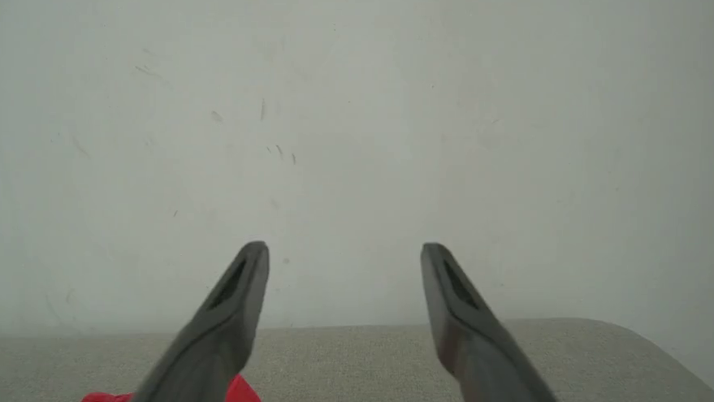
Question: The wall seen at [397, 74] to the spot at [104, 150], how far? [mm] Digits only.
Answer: 406

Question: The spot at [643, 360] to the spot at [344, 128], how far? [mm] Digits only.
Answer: 424

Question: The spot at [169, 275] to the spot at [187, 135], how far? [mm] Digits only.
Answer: 225

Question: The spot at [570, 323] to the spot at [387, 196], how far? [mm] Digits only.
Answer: 277

